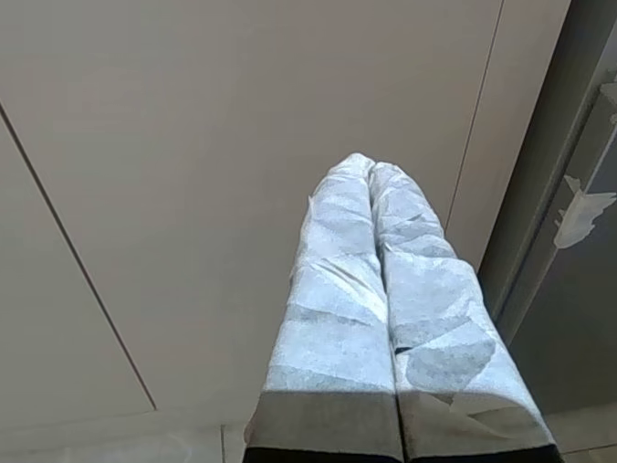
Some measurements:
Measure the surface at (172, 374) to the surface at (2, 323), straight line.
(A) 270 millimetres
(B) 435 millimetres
(A)
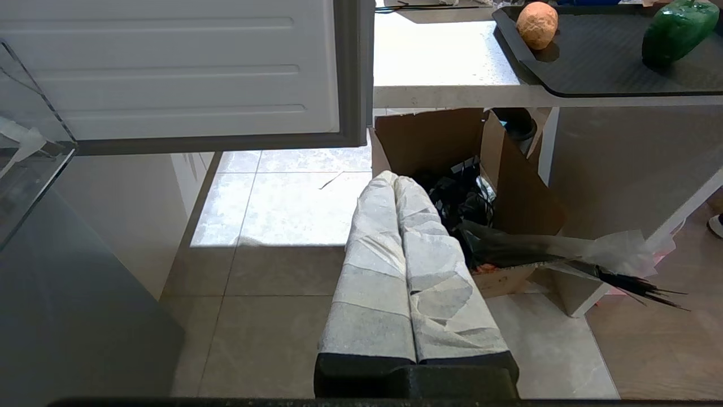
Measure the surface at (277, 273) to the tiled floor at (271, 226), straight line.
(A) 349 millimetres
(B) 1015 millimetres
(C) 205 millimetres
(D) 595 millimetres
(C)
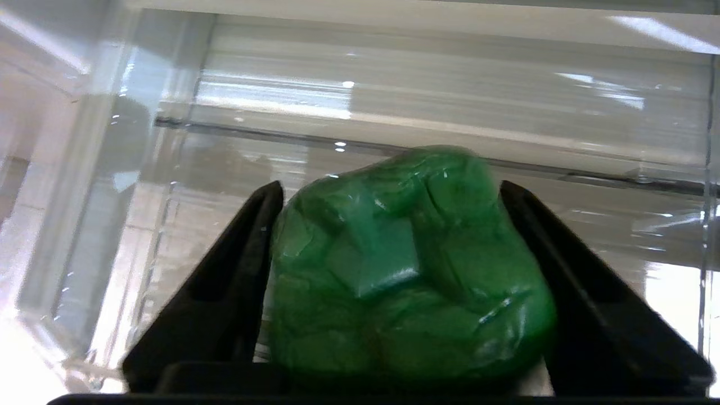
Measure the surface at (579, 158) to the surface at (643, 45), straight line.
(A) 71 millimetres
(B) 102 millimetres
(A)
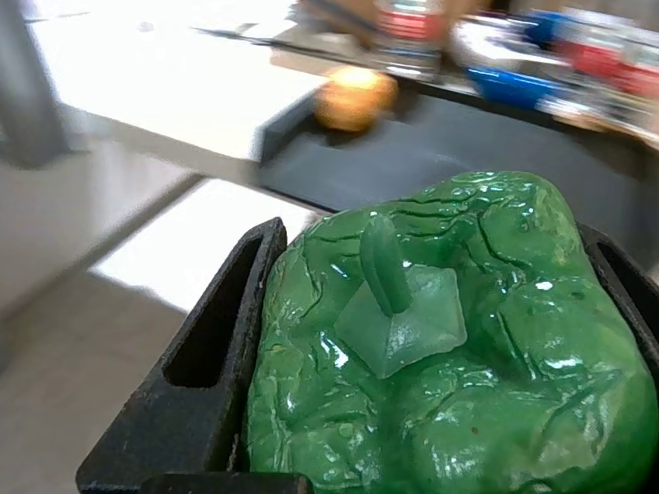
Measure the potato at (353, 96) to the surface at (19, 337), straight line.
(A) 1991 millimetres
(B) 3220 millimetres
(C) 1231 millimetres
(C)
